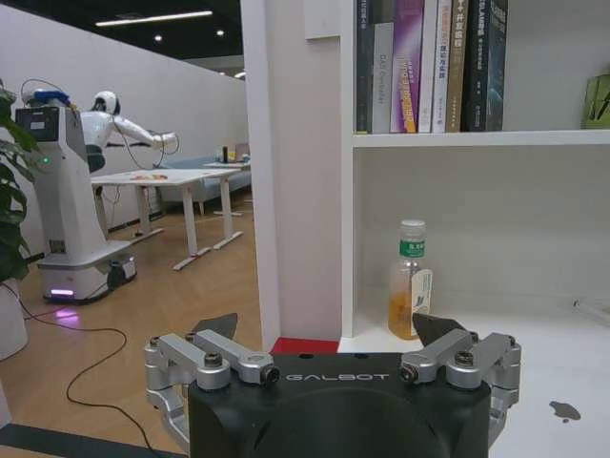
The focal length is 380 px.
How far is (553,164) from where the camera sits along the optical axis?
2.367 ft

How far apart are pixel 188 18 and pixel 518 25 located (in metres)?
6.225

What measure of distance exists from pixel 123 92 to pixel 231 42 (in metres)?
2.117

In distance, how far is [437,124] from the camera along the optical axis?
579mm

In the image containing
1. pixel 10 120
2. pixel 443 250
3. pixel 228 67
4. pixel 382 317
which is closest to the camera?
pixel 382 317

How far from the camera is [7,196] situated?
184.7 cm

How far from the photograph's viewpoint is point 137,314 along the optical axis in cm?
240.6

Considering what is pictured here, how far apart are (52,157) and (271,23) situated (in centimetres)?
218.9

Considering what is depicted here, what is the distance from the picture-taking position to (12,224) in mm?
1879

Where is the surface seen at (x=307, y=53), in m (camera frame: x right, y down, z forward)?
(0.001, -0.373, 0.773)

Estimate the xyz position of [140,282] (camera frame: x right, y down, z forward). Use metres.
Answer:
(-1.299, 0.383, 2.916)

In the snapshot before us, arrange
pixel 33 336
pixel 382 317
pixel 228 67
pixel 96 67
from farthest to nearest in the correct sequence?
pixel 228 67 > pixel 96 67 > pixel 33 336 > pixel 382 317

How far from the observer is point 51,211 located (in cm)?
244.2

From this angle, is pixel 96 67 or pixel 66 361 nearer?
pixel 66 361

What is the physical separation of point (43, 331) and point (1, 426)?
842 mm

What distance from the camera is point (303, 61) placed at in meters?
0.780

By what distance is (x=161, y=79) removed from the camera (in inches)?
199.64

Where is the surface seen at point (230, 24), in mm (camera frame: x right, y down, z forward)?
(-1165, -3180, 5650)

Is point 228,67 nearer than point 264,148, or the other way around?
point 264,148

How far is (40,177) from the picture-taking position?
7.813 feet

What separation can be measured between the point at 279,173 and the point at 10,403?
170.1cm

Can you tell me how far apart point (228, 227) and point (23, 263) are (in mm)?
2124

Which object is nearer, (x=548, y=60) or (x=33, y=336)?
(x=548, y=60)
